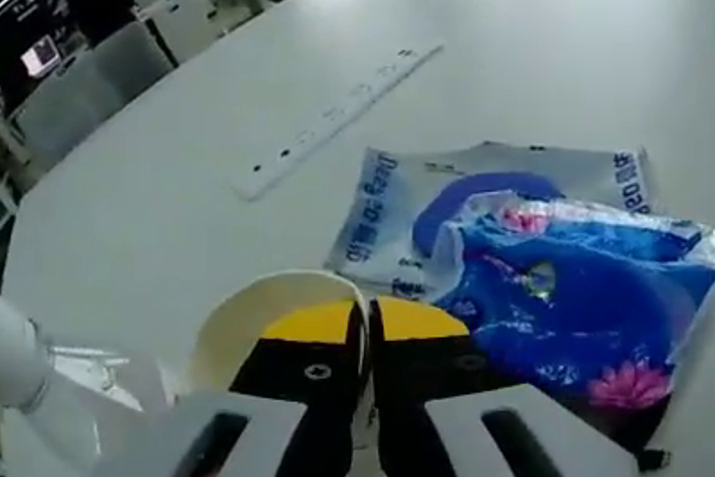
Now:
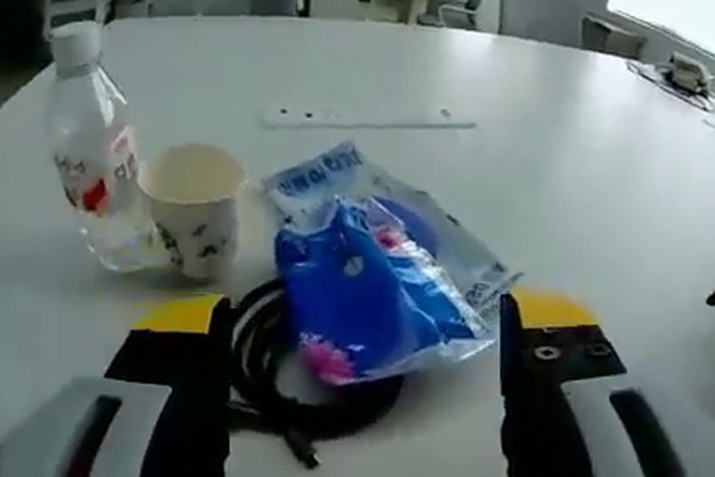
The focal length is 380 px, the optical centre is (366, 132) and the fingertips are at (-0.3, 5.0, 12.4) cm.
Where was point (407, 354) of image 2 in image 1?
[696, 311]
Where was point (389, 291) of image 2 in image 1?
[620, 273]
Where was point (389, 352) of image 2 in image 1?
[675, 324]
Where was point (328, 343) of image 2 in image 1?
[626, 367]
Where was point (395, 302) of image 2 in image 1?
[633, 274]
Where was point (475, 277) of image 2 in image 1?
[614, 185]
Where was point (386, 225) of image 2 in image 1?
[502, 207]
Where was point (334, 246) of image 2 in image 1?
[502, 278]
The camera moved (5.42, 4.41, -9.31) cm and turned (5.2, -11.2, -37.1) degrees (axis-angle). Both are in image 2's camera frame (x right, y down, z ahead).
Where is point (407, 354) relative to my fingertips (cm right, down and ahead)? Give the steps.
Same point in image 1: (696, 311)
Lens distortion: too large to triangulate
Estimated depth ≈ 15.7 cm
Right of the camera ≈ 1.9 cm
Down from the camera ≈ 10.5 cm
Offset = (right, down, depth) - fingertips = (1.9, 10.5, 15.7) - (-0.3, 5.0, 12.4) = (2.2, 5.5, 3.3) cm
Would the fingertips close on that exact spot? no
